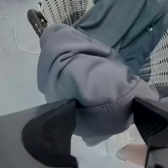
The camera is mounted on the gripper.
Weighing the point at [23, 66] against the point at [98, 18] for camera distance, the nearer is the point at [98, 18].
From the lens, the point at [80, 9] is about 307 millimetres away.
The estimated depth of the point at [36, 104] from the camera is 494 millimetres.
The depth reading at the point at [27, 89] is 503 millimetres.
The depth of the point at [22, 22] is 563 millimetres.
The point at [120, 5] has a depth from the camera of 180 millimetres.
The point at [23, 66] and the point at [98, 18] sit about 518 millimetres from each other.
